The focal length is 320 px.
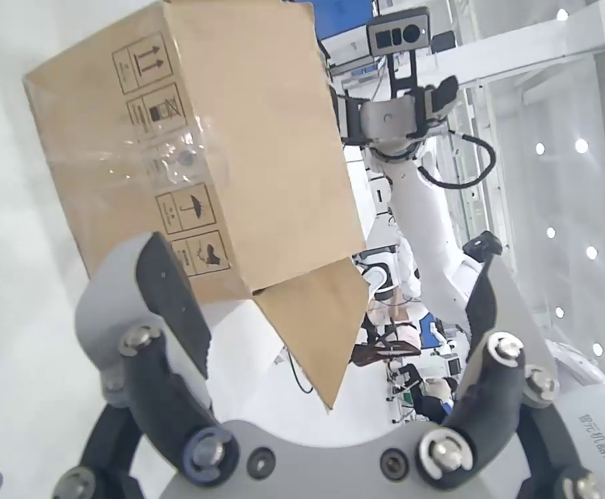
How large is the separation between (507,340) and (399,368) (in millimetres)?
5315

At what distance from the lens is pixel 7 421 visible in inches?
9.03

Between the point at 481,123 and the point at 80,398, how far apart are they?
23.422ft

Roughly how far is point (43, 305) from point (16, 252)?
47mm

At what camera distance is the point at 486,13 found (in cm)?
475.3

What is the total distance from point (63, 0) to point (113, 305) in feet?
1.386

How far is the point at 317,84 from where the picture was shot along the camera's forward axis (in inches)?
11.22

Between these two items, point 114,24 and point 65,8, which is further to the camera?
point 65,8

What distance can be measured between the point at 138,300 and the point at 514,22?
660.0 centimetres

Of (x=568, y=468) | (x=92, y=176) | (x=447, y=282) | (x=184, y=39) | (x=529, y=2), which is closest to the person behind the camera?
(x=568, y=468)

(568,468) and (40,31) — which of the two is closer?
(568,468)

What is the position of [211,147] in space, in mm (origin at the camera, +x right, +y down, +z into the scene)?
(-70, -79, 246)

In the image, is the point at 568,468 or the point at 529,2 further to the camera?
the point at 529,2

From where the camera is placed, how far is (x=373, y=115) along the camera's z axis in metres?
0.315

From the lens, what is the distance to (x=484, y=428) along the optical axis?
6.1 centimetres

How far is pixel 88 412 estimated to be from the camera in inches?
11.17

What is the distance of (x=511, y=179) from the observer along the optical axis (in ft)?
19.032

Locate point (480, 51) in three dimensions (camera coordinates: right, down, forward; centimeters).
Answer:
(262.8, -295.0, 433.0)

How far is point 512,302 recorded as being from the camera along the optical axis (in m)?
0.093

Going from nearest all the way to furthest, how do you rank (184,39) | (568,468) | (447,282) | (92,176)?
(568,468) < (184,39) < (92,176) < (447,282)

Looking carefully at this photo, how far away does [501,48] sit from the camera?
4.201m

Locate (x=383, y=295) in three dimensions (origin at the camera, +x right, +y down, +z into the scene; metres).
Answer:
(0.597, 0.339, 2.287)

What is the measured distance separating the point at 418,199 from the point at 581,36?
18.324ft
